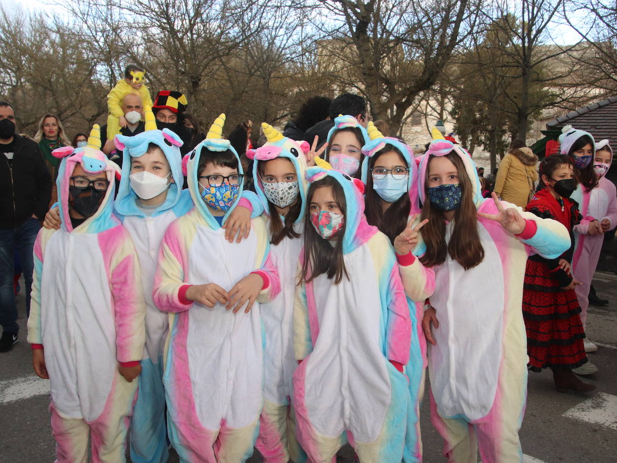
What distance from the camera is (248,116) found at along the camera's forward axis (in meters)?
17.5

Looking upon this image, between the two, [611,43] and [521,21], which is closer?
[521,21]

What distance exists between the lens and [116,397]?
281 centimetres

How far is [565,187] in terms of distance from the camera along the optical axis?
13.3 ft

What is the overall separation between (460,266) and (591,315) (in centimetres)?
448

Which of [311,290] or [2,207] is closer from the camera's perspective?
[311,290]

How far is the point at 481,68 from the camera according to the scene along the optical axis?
42.9 ft

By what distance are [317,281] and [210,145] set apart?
0.93 metres

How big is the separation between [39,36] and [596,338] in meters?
24.6

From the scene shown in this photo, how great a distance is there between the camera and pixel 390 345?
260cm

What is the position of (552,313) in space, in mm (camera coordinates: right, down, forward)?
(1795, 605, 3859)

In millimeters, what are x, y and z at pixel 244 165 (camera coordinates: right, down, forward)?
(-1136, -1177, 9293)

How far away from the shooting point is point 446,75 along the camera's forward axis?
13.8 meters

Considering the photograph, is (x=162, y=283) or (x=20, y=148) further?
(x=20, y=148)

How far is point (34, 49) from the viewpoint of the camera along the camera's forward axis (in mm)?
22556

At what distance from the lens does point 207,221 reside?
2801 millimetres

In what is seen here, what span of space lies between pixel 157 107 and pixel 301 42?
1103 centimetres

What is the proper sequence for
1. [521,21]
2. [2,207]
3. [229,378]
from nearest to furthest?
[229,378] → [2,207] → [521,21]

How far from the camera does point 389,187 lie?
303cm

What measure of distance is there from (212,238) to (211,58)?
13.7 m

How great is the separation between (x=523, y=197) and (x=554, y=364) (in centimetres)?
481

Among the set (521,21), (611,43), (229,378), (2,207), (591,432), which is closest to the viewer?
(229,378)

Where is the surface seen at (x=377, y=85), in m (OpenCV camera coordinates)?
(1.89, -3.97, 14.29)
